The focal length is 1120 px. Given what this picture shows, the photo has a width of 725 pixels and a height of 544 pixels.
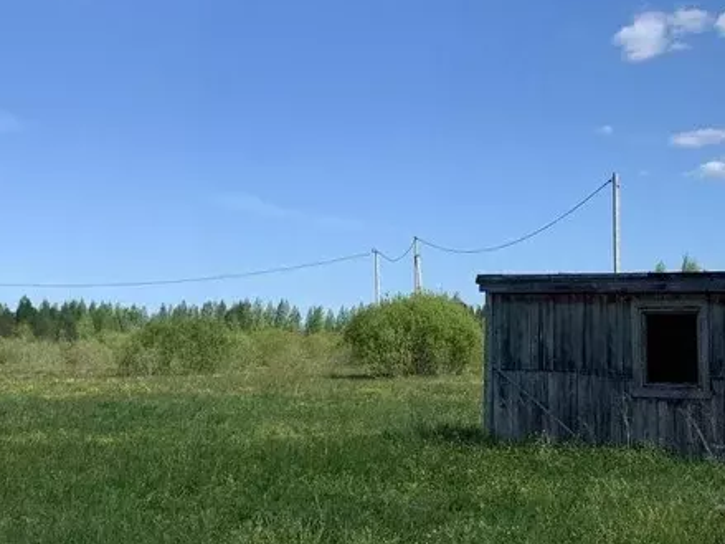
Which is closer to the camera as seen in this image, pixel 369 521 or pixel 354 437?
pixel 369 521

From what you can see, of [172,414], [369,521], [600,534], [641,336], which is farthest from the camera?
[172,414]

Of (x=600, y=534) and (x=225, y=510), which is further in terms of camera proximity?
(x=225, y=510)

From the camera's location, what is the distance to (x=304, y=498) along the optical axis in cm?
1287

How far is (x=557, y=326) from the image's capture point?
697 inches

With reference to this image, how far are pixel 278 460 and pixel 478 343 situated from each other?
36631mm

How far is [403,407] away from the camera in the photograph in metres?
26.4

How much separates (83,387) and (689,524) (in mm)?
34936

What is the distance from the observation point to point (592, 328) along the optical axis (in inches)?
681

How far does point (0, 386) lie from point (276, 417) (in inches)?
890

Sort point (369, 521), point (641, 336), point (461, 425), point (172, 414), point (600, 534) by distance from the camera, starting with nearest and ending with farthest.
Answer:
point (600, 534) → point (369, 521) → point (641, 336) → point (461, 425) → point (172, 414)

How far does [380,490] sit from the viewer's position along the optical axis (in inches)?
517

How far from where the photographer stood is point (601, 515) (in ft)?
34.4

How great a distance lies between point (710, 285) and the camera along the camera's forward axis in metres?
16.0

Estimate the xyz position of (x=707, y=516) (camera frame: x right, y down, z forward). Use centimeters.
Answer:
(307, 218, 980)

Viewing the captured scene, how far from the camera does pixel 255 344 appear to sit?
64.5 metres

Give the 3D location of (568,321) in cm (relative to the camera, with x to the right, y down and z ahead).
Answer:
(327, 80, 1756)

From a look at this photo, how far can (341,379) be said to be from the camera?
150 feet

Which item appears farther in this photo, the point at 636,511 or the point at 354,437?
the point at 354,437

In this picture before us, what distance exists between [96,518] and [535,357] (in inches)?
319

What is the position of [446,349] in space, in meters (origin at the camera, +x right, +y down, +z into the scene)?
(3.87, 3.51, 50.75)

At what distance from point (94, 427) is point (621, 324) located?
36.9 feet

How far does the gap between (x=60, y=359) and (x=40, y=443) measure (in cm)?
5361
